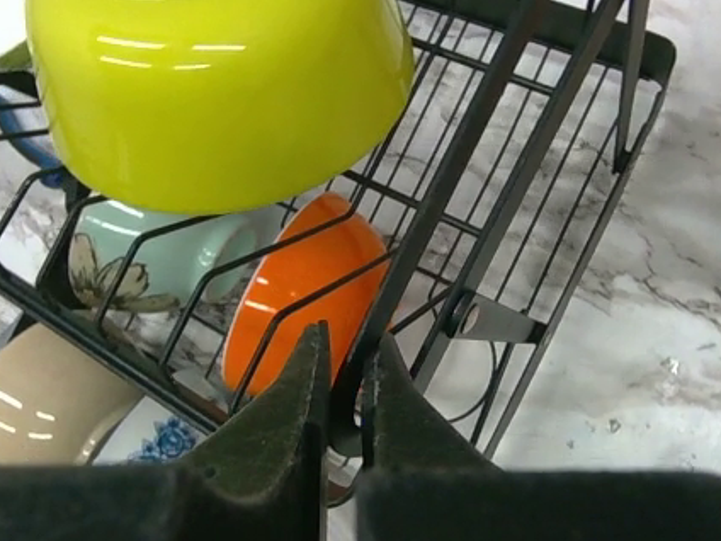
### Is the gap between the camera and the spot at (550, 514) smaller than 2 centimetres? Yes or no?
No

